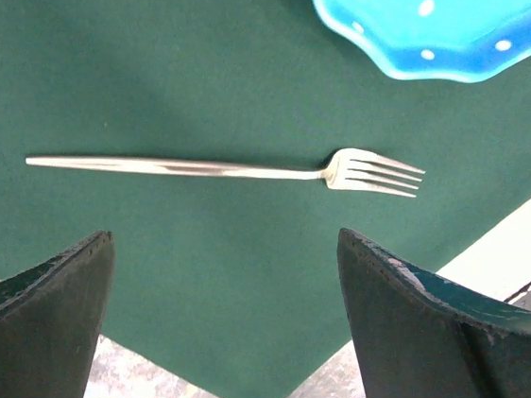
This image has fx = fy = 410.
Would a move to the left bring the gripper in line with the slim pale handle at [101, 163]?
yes
In a straight line, how far is the plate at [447, 18] from the fingertips? I need it in cm. A rough figure will do.
17 cm
how far in front of the tool tip is the silver fork at [354, 172], along the approach
I need it in cm. A rough figure will do.
9 cm
